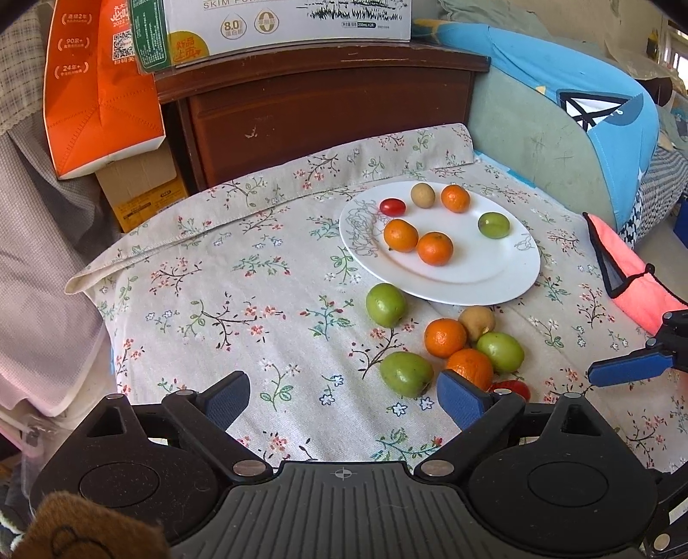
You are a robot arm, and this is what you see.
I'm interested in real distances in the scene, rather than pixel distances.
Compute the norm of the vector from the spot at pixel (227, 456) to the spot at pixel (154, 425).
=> 3.3 centimeters
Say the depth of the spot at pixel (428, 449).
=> 17.6 centimeters
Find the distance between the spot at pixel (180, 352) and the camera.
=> 22.2 centimeters
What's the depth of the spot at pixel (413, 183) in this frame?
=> 36.4 centimeters
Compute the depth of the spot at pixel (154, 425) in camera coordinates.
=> 7.7 centimeters
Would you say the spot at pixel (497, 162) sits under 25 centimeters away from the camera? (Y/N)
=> N
